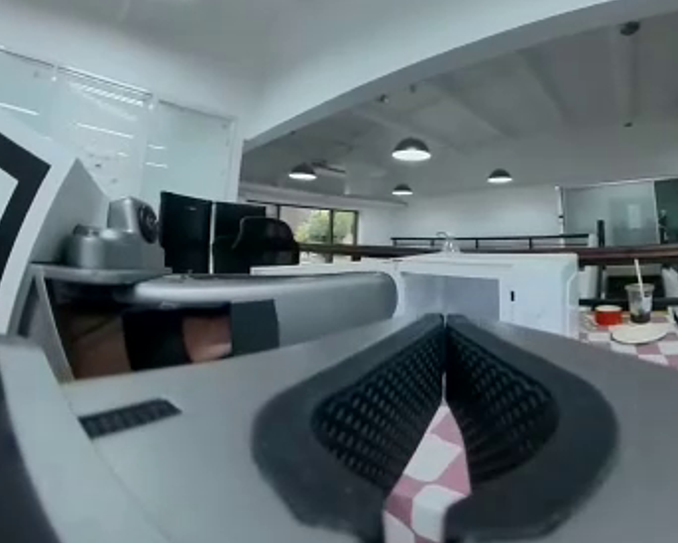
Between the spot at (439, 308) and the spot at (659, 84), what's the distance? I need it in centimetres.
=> Just about 519.5 centimetres.
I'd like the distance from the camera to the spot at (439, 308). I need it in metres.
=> 0.959 metres from the camera.
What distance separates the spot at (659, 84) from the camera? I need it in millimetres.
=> Close to 2096 millimetres.
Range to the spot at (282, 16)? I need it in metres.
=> The spot at (282, 16) sits about 2.885 metres away.
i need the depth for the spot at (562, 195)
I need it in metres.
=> The spot at (562, 195) sits about 4.657 metres away.
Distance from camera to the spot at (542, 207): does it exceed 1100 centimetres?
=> no
